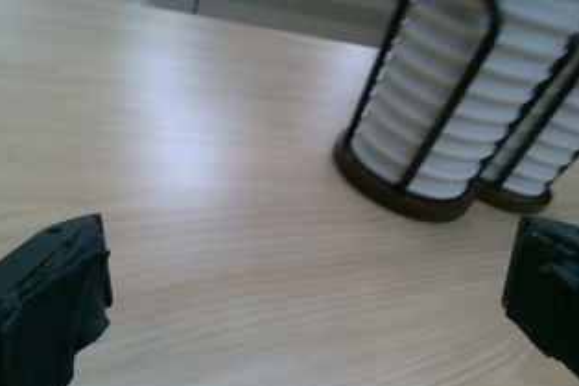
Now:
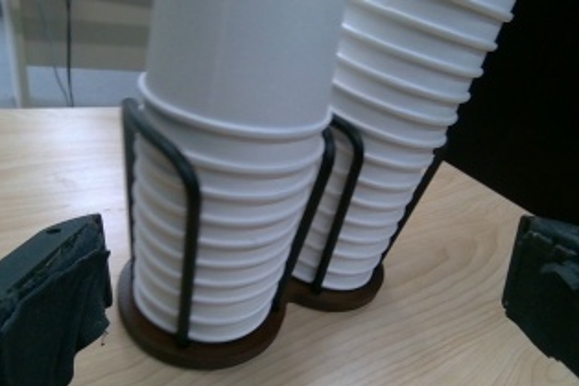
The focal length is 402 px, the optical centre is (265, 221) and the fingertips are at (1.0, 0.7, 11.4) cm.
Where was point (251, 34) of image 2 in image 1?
out of view
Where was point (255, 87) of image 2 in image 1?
out of view
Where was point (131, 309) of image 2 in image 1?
[353, 162]
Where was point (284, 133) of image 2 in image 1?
out of view
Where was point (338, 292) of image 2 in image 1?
[513, 195]
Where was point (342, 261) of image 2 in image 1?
[530, 163]
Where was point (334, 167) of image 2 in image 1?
[566, 65]
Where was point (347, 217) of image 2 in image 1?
[554, 117]
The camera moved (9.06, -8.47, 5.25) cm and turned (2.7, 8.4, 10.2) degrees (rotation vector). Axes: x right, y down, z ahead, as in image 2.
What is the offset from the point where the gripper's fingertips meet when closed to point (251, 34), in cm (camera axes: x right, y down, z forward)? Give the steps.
Same point in image 1: out of view, so can't triangulate
Depth ≈ 13.6 cm
Right of the camera = (x - centre x) · depth / focal length = (251 - 265) · 13.6 / 402 = -0.5 cm
Down from the camera = (y - centre y) · depth / focal length = (34 - 221) · 13.6 / 402 = -6.3 cm
From the fingertips = (right, down, depth) - fingertips = (-0.5, -6.3, 13.6) - (1.0, 0.7, 11.4) = (-1.5, -7.0, 2.2) cm
Between the fingers? no
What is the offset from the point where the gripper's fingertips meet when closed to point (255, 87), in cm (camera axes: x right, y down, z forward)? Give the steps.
Same point in image 1: out of view, so can't triangulate
Depth ≈ 14.4 cm
Right of the camera = (x - centre x) · depth / focal length = (255 - 265) · 14.4 / 402 = -0.4 cm
Down from the camera = (y - centre y) · depth / focal length = (87 - 221) · 14.4 / 402 = -4.8 cm
From the fingertips = (right, down, depth) - fingertips = (-0.4, -4.8, 14.4) - (1.0, 0.7, 11.4) = (-1.4, -5.5, 3.0) cm
Between the fingers? no
